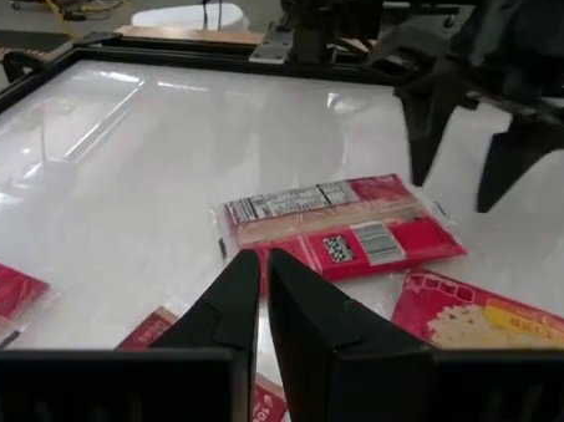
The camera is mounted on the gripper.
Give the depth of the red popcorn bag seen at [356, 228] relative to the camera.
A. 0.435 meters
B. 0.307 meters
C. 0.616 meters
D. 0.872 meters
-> B. 0.307 meters
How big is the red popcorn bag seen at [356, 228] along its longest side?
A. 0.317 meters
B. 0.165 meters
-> B. 0.165 meters
